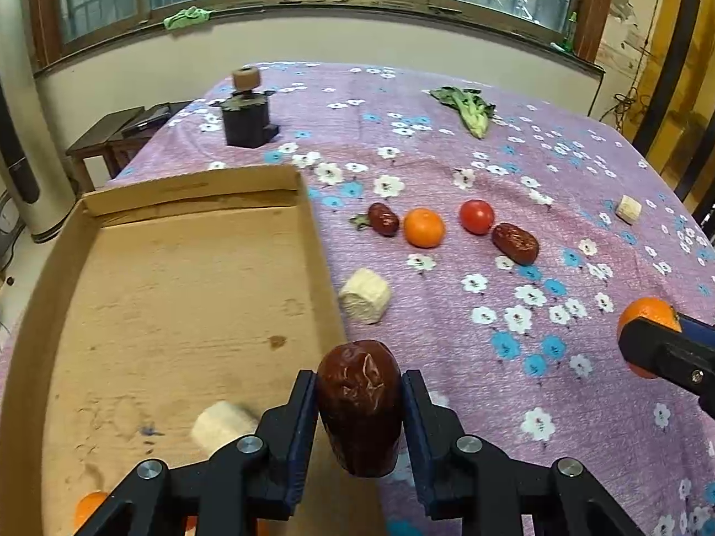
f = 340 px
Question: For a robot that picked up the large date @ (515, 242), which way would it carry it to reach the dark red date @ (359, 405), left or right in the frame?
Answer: left

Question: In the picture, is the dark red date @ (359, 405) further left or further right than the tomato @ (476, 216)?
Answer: left

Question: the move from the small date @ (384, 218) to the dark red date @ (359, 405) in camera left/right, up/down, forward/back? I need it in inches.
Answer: 0.8 inches left, then 3.7 inches down, then 6.4 inches back

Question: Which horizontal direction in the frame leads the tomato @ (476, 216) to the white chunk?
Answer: left

